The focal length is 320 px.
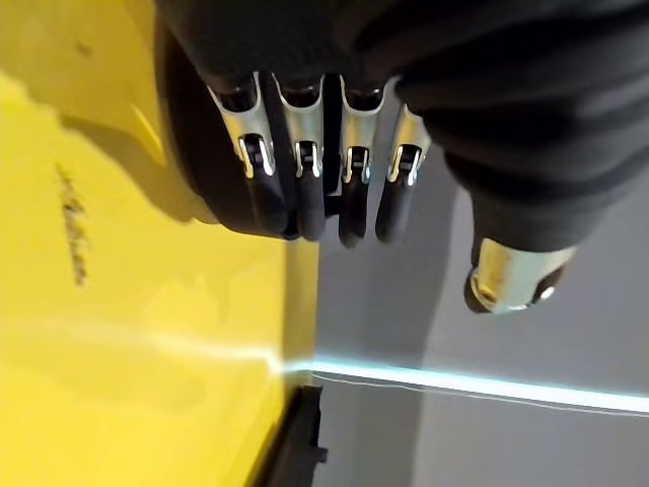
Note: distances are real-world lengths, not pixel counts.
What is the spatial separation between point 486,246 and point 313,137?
0.202 ft

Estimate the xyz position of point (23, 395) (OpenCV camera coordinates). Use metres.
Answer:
(-0.085, 0.037, 0.087)

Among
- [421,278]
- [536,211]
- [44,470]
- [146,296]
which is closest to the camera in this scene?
[536,211]

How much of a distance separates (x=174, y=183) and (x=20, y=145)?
5.8 cm

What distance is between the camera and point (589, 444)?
0.807 meters

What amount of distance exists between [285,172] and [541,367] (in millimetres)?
896

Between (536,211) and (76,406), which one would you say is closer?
(536,211)

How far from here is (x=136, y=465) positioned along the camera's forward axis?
5.39 inches

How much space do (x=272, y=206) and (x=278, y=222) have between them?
0.010 meters

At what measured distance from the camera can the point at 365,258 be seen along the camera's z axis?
2.411 ft

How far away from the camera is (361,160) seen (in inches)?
4.35

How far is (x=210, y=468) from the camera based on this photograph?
8.08 inches

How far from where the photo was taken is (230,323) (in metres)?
0.205

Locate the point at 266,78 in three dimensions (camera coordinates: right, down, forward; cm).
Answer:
(-1.9, -5.5, 9.5)

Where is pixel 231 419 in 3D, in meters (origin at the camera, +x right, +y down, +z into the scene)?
(-0.071, 0.113, 0.228)

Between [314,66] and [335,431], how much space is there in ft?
3.089

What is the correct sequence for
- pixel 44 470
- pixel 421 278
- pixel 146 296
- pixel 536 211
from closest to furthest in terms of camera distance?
1. pixel 536 211
2. pixel 44 470
3. pixel 146 296
4. pixel 421 278

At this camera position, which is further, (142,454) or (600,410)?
(600,410)

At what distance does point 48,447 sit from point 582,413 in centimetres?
104.8

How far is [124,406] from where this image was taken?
0.126m

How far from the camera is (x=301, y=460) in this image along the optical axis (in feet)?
1.103

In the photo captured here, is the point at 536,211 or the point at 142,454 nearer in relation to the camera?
the point at 536,211

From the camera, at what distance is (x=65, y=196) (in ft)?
0.305
